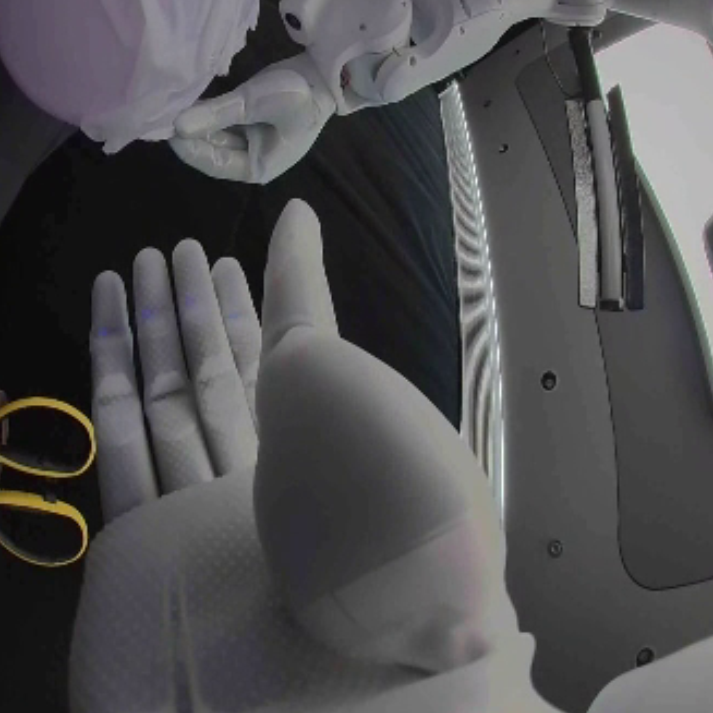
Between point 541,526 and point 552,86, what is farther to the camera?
point 552,86

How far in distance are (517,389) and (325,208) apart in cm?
106.9

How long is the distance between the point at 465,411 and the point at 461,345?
0.287 metres

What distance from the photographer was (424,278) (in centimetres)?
138.8

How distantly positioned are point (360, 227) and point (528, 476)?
1.096 meters

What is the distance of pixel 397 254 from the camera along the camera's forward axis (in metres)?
1.255

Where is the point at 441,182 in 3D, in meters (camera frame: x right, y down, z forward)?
(0.596, -0.931, 1.809)

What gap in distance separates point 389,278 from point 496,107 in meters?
1.778

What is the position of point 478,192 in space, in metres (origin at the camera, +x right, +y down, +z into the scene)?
(0.852, -0.869, 1.790)

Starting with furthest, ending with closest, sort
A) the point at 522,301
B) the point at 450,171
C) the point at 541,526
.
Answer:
the point at 450,171 > the point at 522,301 > the point at 541,526

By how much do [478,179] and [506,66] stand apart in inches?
43.35

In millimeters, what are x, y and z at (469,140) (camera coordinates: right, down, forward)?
(935, -1340, 1991)

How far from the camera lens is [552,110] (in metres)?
1.466

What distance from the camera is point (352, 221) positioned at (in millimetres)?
1072

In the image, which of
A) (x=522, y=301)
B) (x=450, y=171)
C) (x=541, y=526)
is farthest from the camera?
(x=450, y=171)

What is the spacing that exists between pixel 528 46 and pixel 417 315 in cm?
234.1

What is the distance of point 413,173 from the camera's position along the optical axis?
1521 mm

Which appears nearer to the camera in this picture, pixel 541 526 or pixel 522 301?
pixel 541 526

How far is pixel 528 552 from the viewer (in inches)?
40.10

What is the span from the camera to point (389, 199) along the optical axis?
1284 mm

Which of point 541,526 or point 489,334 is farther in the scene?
point 489,334

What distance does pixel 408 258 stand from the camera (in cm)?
131.8

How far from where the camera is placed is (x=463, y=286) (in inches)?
63.93
